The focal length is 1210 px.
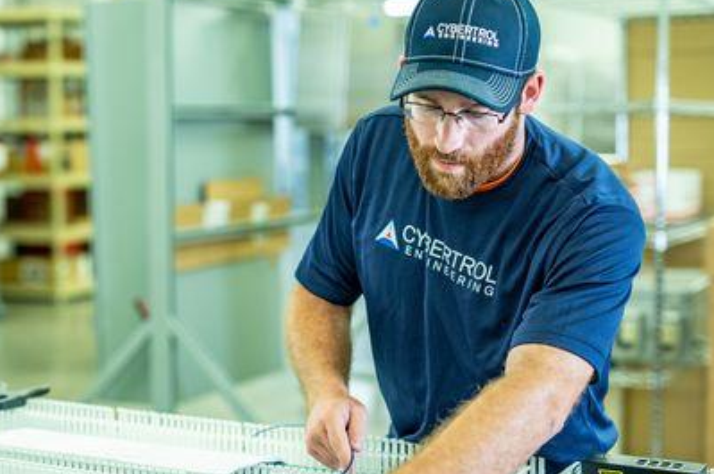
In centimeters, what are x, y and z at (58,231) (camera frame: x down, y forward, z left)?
(-5, 970, 242)

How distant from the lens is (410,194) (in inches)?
78.9

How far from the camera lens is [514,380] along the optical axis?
164 centimetres

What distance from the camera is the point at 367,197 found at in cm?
210

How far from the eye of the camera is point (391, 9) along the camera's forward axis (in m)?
7.00

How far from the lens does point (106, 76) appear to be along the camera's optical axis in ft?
17.3

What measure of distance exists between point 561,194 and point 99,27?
3827 mm

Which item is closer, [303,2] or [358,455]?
[358,455]

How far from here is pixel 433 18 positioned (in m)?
1.73

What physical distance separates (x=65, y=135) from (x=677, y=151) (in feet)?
20.0

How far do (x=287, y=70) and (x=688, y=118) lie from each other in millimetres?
1993

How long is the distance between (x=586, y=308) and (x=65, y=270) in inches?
337

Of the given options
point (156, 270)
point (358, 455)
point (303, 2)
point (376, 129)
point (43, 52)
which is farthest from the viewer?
point (43, 52)

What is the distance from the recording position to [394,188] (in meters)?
2.03

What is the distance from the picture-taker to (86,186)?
402 inches

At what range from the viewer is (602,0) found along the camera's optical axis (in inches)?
435

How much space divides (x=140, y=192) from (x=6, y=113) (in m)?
6.08

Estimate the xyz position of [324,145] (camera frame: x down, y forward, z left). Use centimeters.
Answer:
(-49, 650, 17)

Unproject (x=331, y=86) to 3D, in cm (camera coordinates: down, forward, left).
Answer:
(-78, 630, 13)

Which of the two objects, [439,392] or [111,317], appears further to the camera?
[111,317]

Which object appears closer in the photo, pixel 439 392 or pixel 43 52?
pixel 439 392

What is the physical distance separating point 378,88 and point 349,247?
14.0 ft

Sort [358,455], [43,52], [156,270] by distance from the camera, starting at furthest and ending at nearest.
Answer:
[43,52], [156,270], [358,455]
